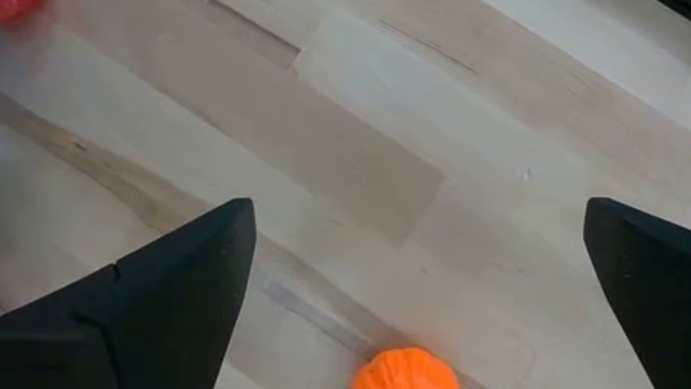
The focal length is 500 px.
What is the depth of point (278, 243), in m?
0.240
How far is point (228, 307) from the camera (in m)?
0.090
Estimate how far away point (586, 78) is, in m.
0.255
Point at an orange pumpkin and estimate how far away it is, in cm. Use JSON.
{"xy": [406, 382], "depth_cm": 20.4}
